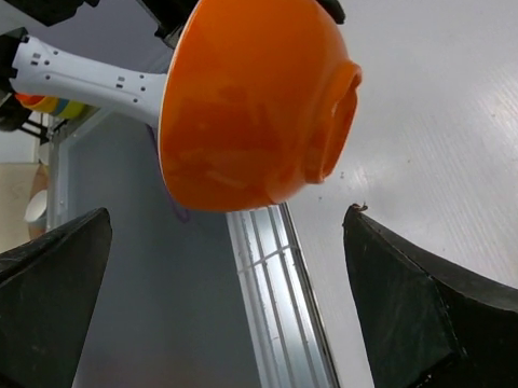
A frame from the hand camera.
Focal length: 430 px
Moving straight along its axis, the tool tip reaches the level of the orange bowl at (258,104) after 3 cm.
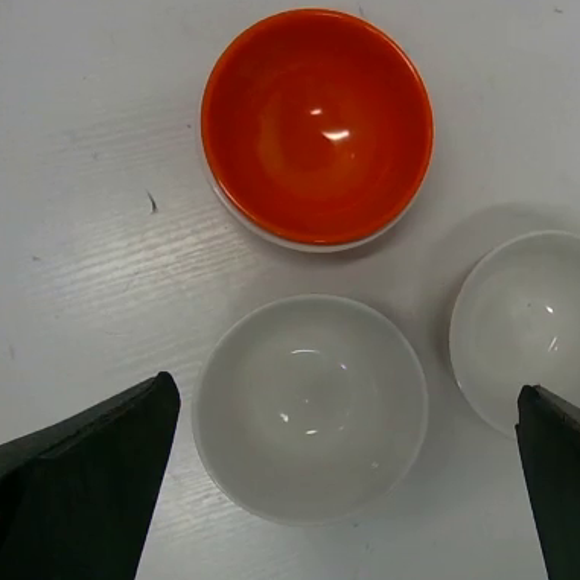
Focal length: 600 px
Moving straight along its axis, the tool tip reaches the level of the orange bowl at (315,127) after 20 cm.
